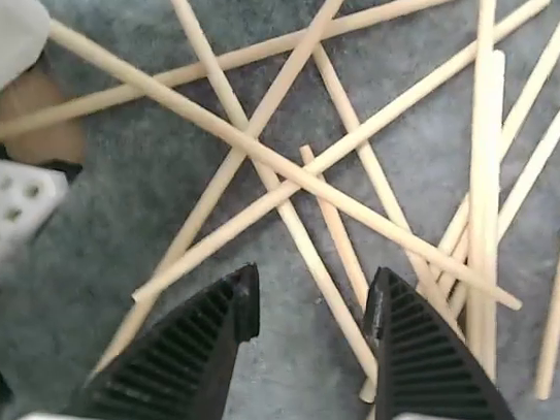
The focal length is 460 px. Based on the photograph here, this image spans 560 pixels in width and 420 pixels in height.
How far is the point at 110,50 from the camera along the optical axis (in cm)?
17.9

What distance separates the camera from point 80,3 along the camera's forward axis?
17.8cm

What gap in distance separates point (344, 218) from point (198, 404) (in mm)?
111

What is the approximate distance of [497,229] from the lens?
0.184m

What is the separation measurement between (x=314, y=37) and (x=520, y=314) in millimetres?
138

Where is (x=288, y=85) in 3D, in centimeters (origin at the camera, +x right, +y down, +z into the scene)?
(0.3, -4.7, 17.4)

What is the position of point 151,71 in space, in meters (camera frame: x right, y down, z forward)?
(-0.049, -0.053, 0.180)

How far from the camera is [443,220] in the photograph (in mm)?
187

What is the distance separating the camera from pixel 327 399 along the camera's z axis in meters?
0.185

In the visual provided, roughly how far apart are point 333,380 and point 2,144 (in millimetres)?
156

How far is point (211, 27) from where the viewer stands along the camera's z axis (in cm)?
18.0

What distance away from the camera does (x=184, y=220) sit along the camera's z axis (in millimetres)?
182

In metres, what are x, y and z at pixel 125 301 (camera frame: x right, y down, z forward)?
(-0.059, 0.035, 0.181)

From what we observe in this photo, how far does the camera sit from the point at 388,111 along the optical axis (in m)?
0.179

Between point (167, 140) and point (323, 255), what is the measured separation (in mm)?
76

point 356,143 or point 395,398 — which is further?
point 356,143

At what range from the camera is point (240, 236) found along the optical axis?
18.2cm

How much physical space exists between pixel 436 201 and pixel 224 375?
11.7cm

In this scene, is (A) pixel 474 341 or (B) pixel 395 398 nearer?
(B) pixel 395 398

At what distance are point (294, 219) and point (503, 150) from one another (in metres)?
0.089

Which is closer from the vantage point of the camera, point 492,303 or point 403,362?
point 403,362
